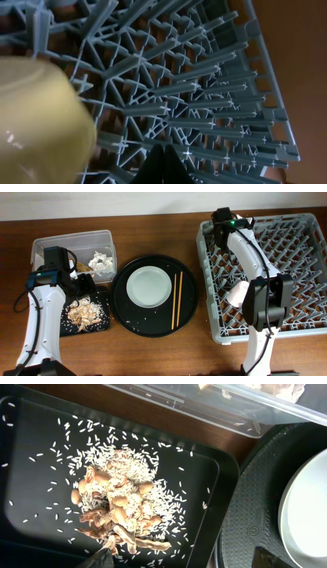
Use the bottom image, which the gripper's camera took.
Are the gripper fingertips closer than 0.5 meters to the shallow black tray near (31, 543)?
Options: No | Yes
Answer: Yes
